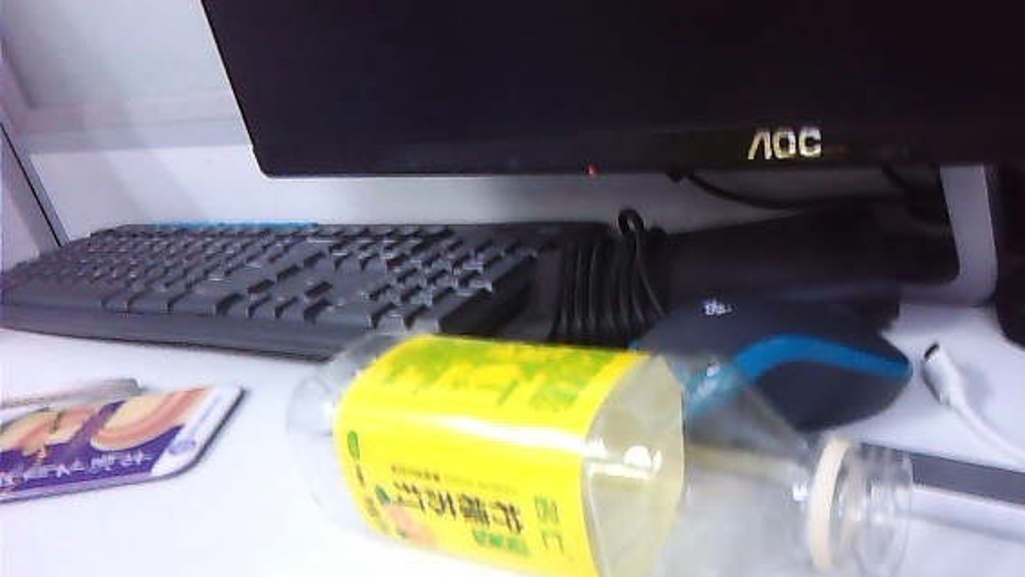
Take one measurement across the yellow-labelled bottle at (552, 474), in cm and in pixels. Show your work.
Actual size ≈ 17.4 cm
Edges: (297, 451), (905, 507)
Size in pixels = sqrt((905 - 297)^2 + (507 - 451)^2) = 611 px
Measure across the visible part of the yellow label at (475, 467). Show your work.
Actual size ≈ 6.1 cm
Edges: (462, 554), (496, 343)
Size in pixels = sqrt((496 - 462)^2 + (554 - 343)^2) = 214 px
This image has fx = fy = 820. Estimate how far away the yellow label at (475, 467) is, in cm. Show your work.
Distance from the camera = focal length * actual size / size in pixels = 820 * 6.1 / 214 = 23.4 cm
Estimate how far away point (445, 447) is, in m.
0.22
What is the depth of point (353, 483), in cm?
24.3
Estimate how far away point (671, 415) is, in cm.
20.7
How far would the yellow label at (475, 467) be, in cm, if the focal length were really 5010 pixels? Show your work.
Distance from the camera = focal length * actual size / size in pixels = 5010 * 6.1 / 214 = 142.8 cm
